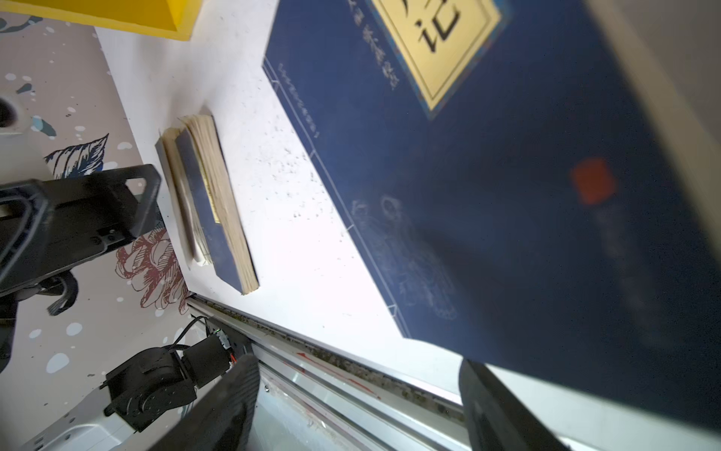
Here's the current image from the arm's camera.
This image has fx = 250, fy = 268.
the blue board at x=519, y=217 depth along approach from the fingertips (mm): 22
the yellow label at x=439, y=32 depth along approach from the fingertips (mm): 53
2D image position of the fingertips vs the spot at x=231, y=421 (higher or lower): higher
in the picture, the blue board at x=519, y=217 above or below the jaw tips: above
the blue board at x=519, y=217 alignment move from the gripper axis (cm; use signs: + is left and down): (-6.1, -4.7)
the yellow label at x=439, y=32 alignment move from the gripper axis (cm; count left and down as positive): (-3.2, -10.4)
